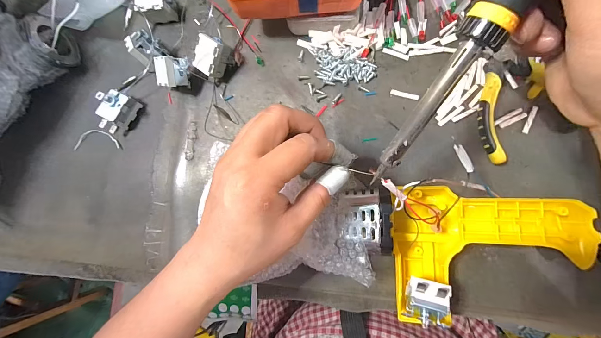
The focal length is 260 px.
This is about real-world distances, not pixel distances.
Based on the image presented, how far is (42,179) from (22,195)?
0.095 ft

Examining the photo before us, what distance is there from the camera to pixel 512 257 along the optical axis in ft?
0.805

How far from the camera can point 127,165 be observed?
1.015 ft

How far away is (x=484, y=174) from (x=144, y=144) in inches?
14.41

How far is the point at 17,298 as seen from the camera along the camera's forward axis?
931 millimetres

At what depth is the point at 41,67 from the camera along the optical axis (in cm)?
30.4

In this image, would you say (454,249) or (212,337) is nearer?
(454,249)

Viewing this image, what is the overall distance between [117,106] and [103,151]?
60 millimetres

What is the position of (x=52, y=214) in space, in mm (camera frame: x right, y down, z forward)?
(-295, 54, 312)

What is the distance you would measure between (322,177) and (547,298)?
24.8 cm

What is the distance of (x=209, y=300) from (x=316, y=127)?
13.2cm

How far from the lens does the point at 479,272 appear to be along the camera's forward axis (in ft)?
0.813

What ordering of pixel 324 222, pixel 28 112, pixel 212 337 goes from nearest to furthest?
pixel 324 222 → pixel 28 112 → pixel 212 337

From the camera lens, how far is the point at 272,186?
0.485 ft

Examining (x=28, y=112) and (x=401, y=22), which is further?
(x=28, y=112)

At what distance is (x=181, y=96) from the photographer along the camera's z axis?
1.015 ft

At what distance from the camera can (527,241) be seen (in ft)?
0.699

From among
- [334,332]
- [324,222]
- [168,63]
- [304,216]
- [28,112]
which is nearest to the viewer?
[304,216]

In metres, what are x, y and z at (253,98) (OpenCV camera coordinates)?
(-0.053, -0.079, 0.296)

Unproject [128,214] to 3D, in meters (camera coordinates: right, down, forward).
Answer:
(-0.197, 0.052, 0.302)

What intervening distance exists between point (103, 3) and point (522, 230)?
1.622ft

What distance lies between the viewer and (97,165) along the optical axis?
314 mm

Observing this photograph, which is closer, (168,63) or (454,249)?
(454,249)
